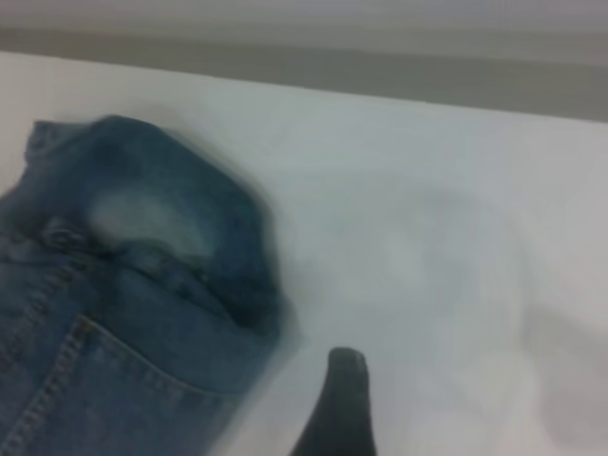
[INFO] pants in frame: yes
